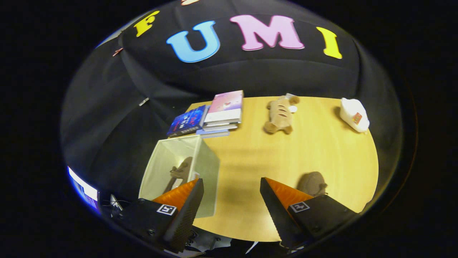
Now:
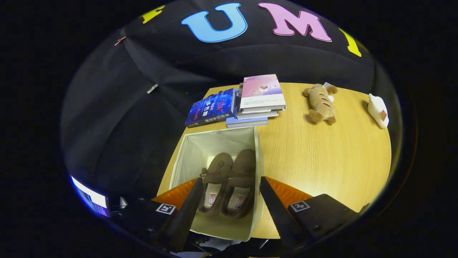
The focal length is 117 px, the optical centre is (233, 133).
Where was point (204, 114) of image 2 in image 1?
[180, 126]
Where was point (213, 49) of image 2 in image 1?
[192, 69]
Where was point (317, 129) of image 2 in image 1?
[273, 138]
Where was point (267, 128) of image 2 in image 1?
[228, 138]
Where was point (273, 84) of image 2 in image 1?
[236, 100]
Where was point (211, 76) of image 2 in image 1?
[195, 92]
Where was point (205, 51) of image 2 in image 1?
[186, 70]
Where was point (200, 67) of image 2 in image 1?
[183, 84]
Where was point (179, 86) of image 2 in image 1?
[167, 101]
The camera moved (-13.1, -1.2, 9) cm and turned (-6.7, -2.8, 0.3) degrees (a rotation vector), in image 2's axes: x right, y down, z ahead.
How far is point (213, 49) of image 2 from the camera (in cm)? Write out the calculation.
In image 1: (192, 69)
Lens distortion: too large to triangulate
Depth by eye ≈ 51.9 cm
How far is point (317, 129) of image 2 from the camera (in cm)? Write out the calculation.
In image 1: (273, 138)
Lens distortion: too large to triangulate
Depth by eye ≈ 36.1 cm
